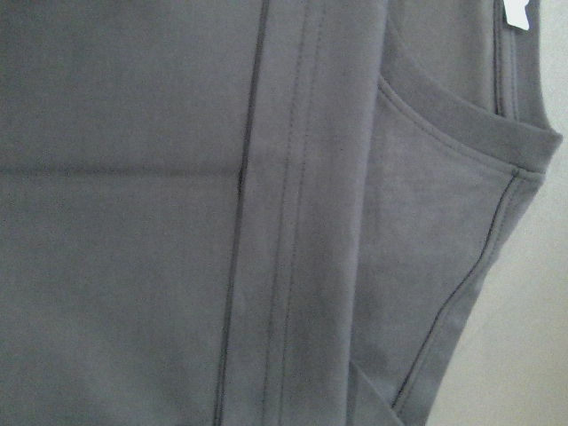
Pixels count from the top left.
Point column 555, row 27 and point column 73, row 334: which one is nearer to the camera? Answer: point column 73, row 334
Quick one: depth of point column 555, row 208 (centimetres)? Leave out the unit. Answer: 18.6
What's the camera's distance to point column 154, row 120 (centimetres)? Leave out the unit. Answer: 14.0
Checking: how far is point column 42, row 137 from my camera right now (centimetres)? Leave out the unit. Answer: 13.1
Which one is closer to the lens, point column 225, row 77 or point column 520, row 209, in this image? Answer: point column 225, row 77
